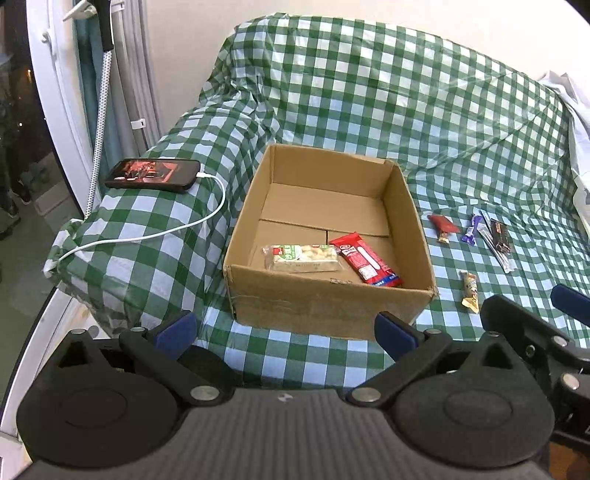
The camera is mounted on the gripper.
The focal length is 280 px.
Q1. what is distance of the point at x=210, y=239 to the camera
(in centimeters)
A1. 45.6 cm

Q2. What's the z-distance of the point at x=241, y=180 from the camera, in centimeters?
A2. 60.0 cm

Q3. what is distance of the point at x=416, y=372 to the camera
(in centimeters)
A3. 6.7 cm

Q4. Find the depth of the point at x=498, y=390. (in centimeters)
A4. 4.8 cm

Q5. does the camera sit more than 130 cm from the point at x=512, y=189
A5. No

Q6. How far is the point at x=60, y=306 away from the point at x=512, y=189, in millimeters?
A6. 1715 mm

